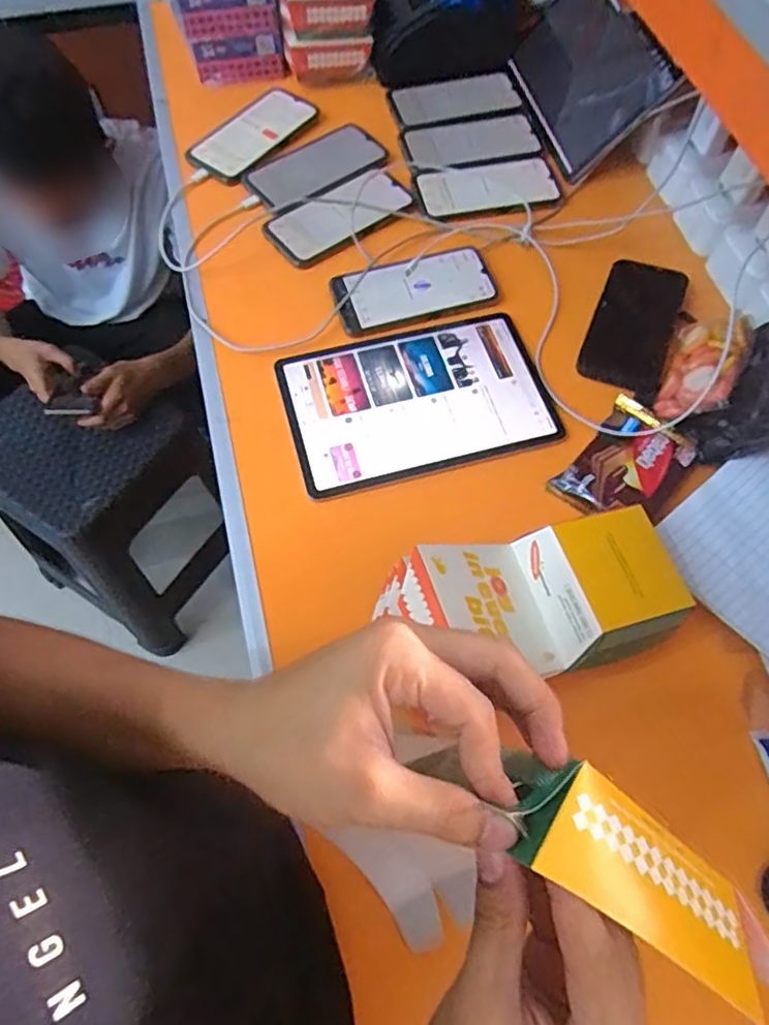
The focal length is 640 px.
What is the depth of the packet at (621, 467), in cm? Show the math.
Edges: (657, 418), (584, 513)
Physical size parallel to the image plane ≈ 11.0 cm
Size in pixels = sqrt((657 - 584)^2 + (513 - 418)^2) = 120 px
Depth = focal length * physical size / size in pixels = 640 * 11.0 / 120 = 58.7 cm
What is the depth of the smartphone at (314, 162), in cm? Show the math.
Edges: (256, 196), (375, 140)
Physical size parallel to the image plane ≈ 15.8 cm
Size in pixels = sqrt((375 - 256)^2 + (196 - 140)^2) = 132 px
Depth = focal length * physical size / size in pixels = 640 * 15.8 / 132 = 76.6 cm
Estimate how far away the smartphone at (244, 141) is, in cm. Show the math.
Edges: (205, 171), (301, 98)
Physical size parallel to the image plane ≈ 15.0 cm
Size in pixels = sqrt((301 - 205)^2 + (171 - 98)^2) = 121 px
Depth = focal length * physical size / size in pixels = 640 * 15.0 / 121 = 79.3 cm
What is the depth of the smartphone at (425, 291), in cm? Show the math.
Edges: (338, 309), (489, 271)
Physical size parallel to the image plane ≈ 16.5 cm
Size in pixels = sqrt((489 - 338)^2 + (309 - 271)^2) = 156 px
Depth = focal length * physical size / size in pixels = 640 * 16.5 / 156 = 67.7 cm
